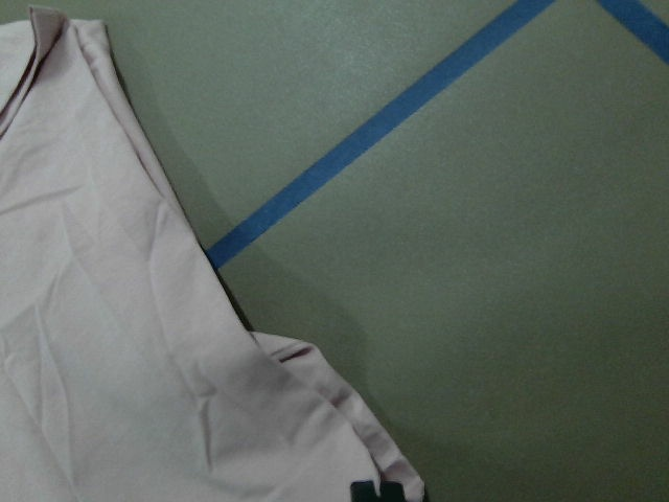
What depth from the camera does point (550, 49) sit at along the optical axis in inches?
7.19

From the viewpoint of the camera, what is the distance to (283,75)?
21.2 centimetres

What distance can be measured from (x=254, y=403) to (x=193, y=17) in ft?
0.59

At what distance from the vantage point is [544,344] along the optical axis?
16.4 cm

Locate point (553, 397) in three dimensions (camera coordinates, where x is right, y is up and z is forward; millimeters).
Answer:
(72, -49, 161)

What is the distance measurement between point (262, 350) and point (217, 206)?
6.5 cm

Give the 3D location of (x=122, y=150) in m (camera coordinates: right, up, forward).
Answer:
(-0.099, 0.046, 0.224)

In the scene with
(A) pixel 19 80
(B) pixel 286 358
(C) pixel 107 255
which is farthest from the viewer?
(A) pixel 19 80

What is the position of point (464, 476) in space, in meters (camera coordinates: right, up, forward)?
(0.043, -0.077, 0.163)

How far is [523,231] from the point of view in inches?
6.82

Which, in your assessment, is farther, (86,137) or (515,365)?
(86,137)

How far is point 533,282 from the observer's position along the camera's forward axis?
16.9cm

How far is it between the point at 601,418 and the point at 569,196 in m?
0.07

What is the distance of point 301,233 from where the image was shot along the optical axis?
0.642 feet

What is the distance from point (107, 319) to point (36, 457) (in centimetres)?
6.7

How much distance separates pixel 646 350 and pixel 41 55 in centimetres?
29.7

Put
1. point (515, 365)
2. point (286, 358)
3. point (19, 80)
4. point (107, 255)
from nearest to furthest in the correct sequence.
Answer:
1. point (515, 365)
2. point (286, 358)
3. point (107, 255)
4. point (19, 80)

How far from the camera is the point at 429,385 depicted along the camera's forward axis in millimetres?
172

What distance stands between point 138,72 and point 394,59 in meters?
0.12

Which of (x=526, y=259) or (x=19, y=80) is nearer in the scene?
(x=526, y=259)

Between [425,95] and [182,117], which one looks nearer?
[425,95]

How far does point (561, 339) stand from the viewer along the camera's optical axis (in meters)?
0.16

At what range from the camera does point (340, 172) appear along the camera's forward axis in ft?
0.64
